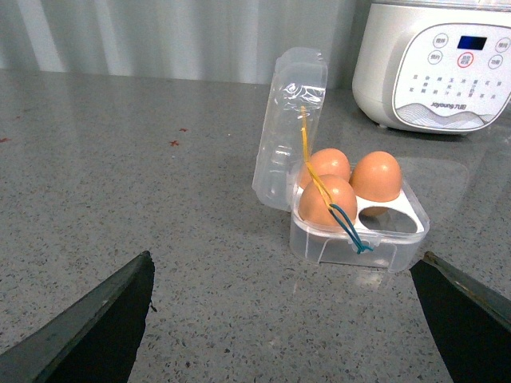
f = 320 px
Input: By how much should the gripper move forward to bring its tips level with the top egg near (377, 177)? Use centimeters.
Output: That'd be 14.6cm.
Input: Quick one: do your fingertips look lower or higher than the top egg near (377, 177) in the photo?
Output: The fingertips are lower in the photo.
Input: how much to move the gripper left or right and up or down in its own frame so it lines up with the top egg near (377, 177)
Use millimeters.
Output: Go 87mm to the right and 42mm down.
